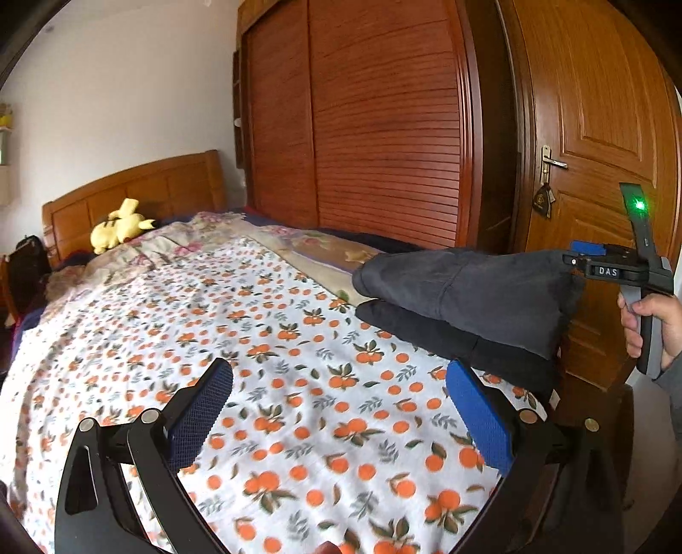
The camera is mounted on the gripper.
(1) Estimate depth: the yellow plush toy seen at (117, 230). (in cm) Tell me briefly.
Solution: About 114.9 centimetres.
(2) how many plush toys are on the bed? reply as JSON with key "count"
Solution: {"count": 1}
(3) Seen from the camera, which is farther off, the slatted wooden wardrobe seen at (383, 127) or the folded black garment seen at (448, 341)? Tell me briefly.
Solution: That would be the slatted wooden wardrobe.
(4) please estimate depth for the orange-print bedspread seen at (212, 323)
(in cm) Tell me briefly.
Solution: The orange-print bedspread seen at (212, 323) sits about 56.0 centimetres away.
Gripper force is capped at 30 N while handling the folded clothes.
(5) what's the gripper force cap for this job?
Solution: 30 N
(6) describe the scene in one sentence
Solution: A bedroom with a bed under a fruit-print cover, dark folded clothes near its edge, a plush toy by the headboard, a wooden wardrobe and door behind, and a hand holding a device on the right.
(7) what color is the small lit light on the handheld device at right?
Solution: green
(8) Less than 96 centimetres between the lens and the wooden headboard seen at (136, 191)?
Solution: No.
